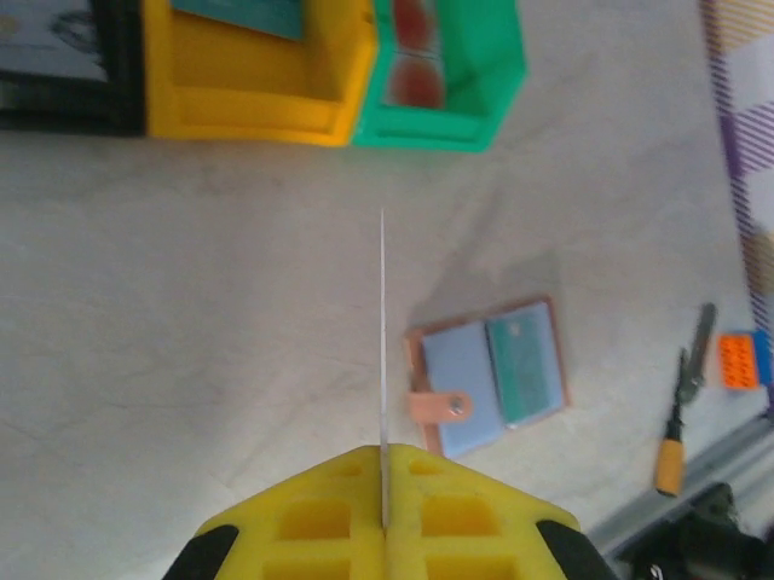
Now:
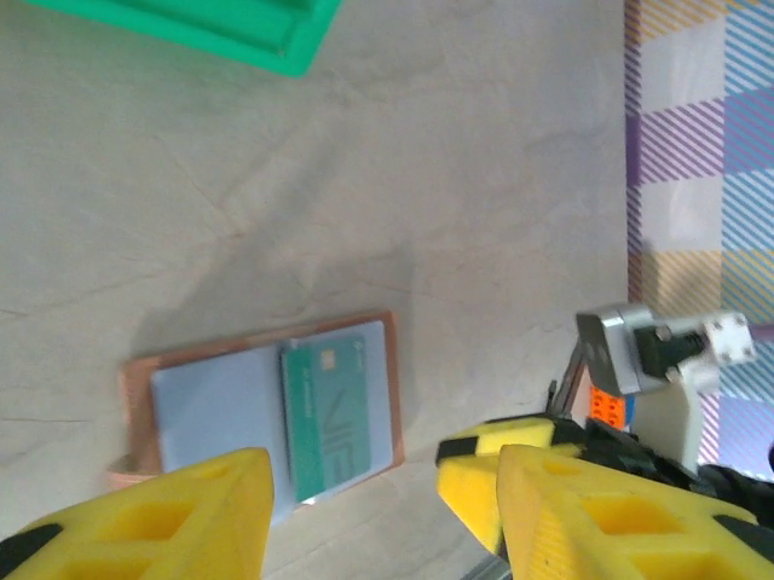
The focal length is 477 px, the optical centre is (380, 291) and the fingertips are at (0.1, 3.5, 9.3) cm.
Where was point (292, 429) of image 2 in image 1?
[499, 375]
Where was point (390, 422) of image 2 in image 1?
[559, 375]
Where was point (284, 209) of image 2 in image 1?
[476, 234]
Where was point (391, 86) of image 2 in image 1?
[529, 142]
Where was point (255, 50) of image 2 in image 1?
[461, 143]
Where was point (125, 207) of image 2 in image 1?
[396, 243]
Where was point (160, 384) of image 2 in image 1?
[426, 344]
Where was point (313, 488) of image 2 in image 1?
[514, 417]
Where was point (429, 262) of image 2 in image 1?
[571, 260]
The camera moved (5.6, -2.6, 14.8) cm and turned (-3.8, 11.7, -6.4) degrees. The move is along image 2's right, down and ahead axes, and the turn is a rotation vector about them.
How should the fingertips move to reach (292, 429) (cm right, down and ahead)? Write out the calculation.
Match in image 1: (499, 375)
Lens distortion: small
Corrected for the turn = (499, 375) rotated by (3.8, -11.7, 6.4) degrees = (391, 348)
Parallax in x = 391 - 292 = 99 px
Pixels from centre = 391 - 380 = 11 px
Depth = (focal length * move right - pixels from centre * move ahead) / parallax = (477 * 5.6 - 11 * 14.8) / 99 = (2671.2 - 162.8) / 99 = 2508.4 / 99 = 25.3 cm
Right of the camera = (x - centre x) * depth / focal length = (292 - 380) * 25.3 / 477 = -4.7 cm
Down from the camera = (y - centre y) * depth / focal length = (429 - 291) * 25.3 / 477 = 7.3 cm
Offset = (right, down, depth) - fingertips = (-4.7, 7.3, 25.3) - (0.1, 3.5, 9.3) = (-4.8, 3.8, 16.0) cm
Between the fingers? no
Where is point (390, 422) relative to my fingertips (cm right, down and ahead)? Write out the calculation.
Match in image 1: (559, 375)
Lens distortion: small
Corrected for the turn = (559, 375) rotated by (3.8, -11.7, 6.4) degrees = (445, 352)
Parallax in y = 352 - 422 = -70 px
Pixels from centre = 352 - 291 = 61 px
Depth = (focal length * move down - pixels from centre * move ahead) / parallax = (477 * (-2.6) - 61 * 14.8) / (-70) = (-1240.2 - 902.8) / (-70) = -2143 / (-70) = 30.6 cm
Right of the camera = (x - centre x) * depth / focal length = (390 - 380) * 30.6 / 477 = 0.6 cm
Down from the camera = (y - centre y) * depth / focal length = (422 - 291) * 30.6 / 477 = 8.4 cm
Offset = (right, down, depth) - fingertips = (0.6, 8.4, 30.6) - (0.1, 3.5, 9.3) = (0.5, 4.9, 21.3) cm
Between the fingers? no
